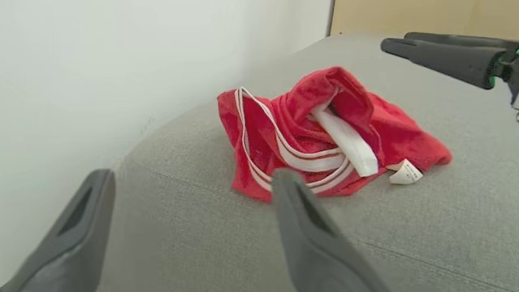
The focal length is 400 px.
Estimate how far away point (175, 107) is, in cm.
106.4
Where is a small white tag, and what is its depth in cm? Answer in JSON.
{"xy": [408, 173], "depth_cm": 41.0}
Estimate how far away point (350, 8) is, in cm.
177.5
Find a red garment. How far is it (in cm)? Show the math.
Pixel: (278, 120)
Edge pixels: (234, 154), (407, 116)
Span in pixels = sqrt((407 - 234)^2 + (154 - 116)^2) = 177 px
Actual span ≈ 19.7 cm
Depth = focal length * actual span / span in pixels = 400 * 19.7 / 177 = 44.5 cm
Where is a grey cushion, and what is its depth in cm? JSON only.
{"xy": [473, 238], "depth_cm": 36.3}
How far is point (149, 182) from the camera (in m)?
0.50
